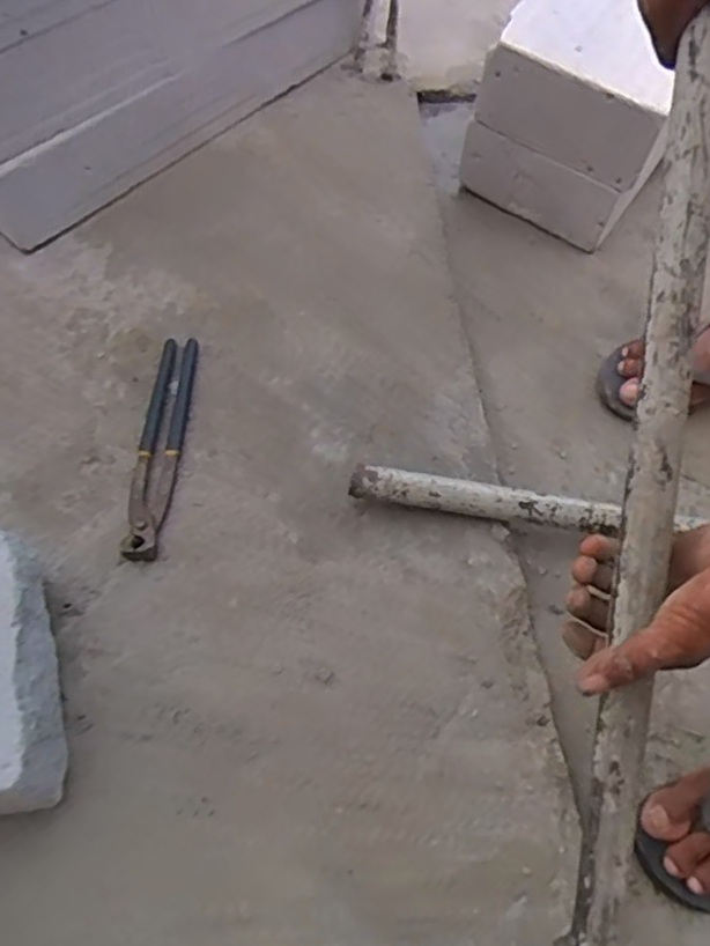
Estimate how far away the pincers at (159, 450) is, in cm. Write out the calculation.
Opposite edges: (189, 338), (142, 562)
Physical size ≈ 22.6 cm
Apparent size = √((189 - 142)² + (562 - 338)²) = 229 px
Focal length ≈ 730 px
Distance = focal length · physical size / apparent size = 730 · 22.6 / 229 = 72.0 cm
